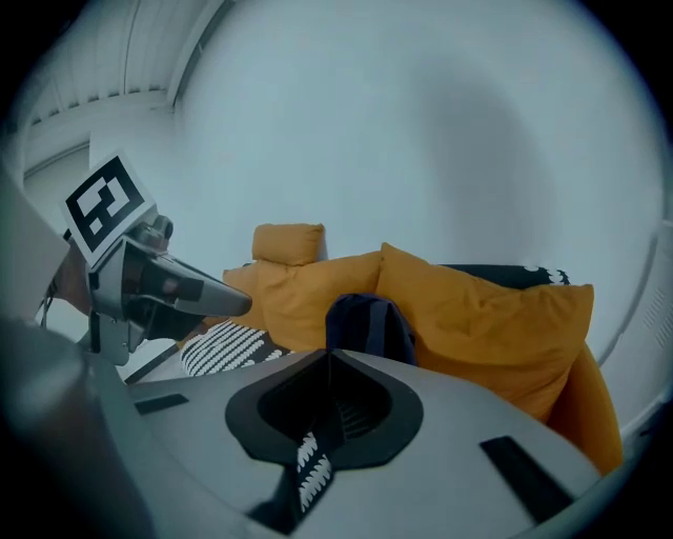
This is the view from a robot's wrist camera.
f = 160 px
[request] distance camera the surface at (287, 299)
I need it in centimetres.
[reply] I'd estimate 55.3 centimetres.
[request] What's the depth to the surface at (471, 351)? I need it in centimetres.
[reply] Its depth is about 23.1 centimetres.
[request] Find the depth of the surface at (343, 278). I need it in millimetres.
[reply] Close to 437 millimetres.
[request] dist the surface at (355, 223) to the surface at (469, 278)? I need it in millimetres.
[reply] The distance is about 389 millimetres.
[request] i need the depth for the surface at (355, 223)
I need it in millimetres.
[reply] Around 549 millimetres.
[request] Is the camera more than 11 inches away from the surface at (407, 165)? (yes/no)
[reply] yes
